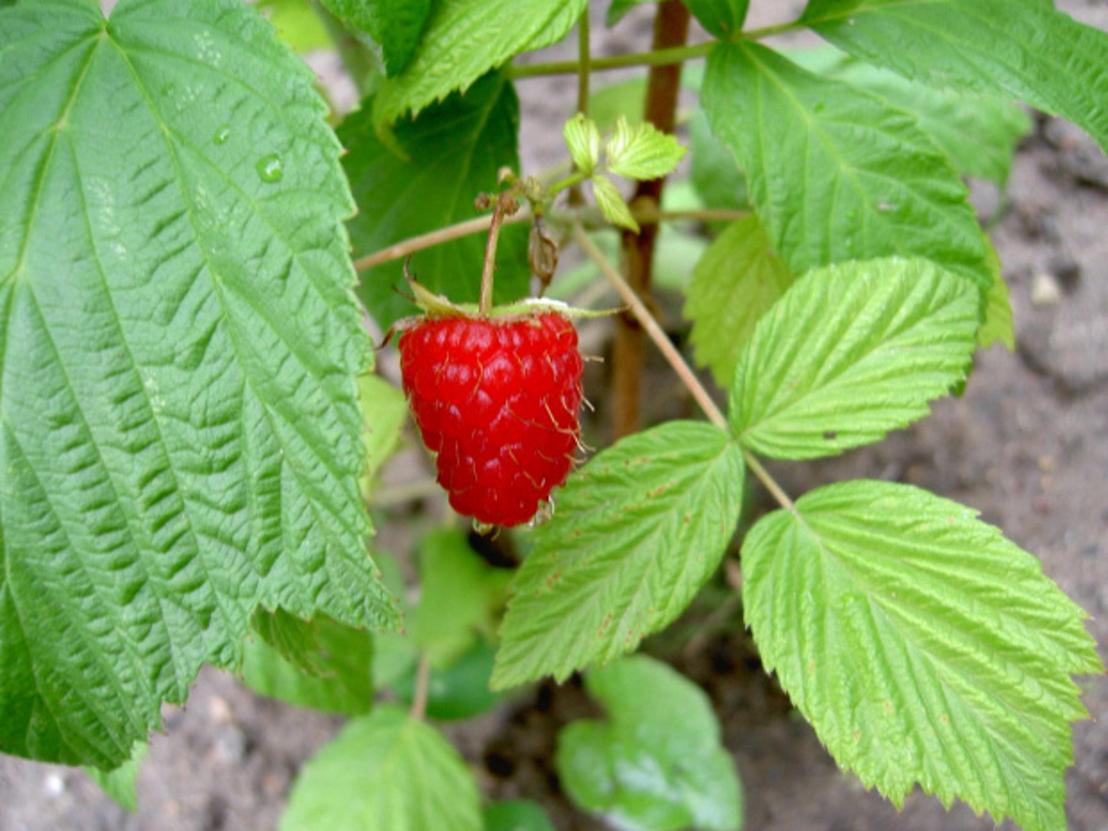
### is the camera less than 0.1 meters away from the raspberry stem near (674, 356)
No.

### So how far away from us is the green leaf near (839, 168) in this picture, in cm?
Approximately 15.3 centimeters.

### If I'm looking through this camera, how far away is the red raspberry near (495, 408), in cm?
Approximately 13.6 centimeters.

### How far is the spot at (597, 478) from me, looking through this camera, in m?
Approximately 0.153 meters.

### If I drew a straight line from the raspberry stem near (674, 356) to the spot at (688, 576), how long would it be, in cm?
Approximately 2.7 centimeters.

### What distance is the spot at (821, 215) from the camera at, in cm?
Approximately 15.4 centimeters.

